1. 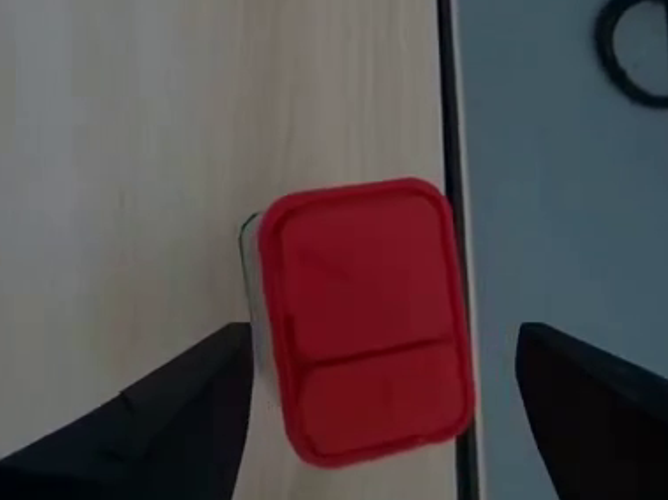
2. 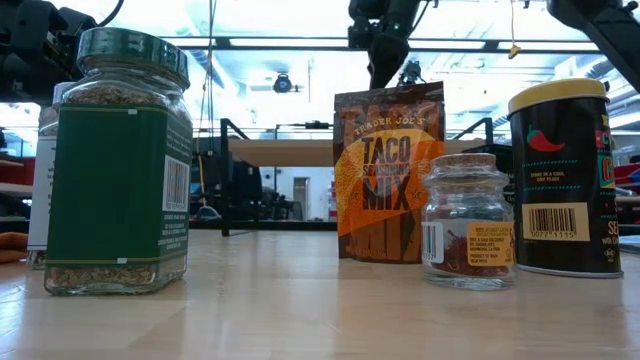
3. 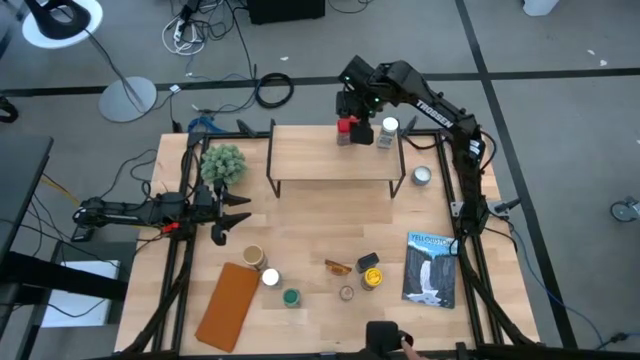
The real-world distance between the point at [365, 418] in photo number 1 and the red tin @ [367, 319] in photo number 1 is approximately 2.3 centimeters.
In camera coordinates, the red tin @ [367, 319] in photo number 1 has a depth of 13.3 centimeters.
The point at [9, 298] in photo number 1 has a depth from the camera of 32.7 centimeters.
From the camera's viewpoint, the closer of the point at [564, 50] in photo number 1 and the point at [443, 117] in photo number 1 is the point at [443, 117] in photo number 1.
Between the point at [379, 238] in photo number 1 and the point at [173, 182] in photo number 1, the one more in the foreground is the point at [379, 238] in photo number 1.
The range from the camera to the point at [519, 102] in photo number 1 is 120.4 centimeters.
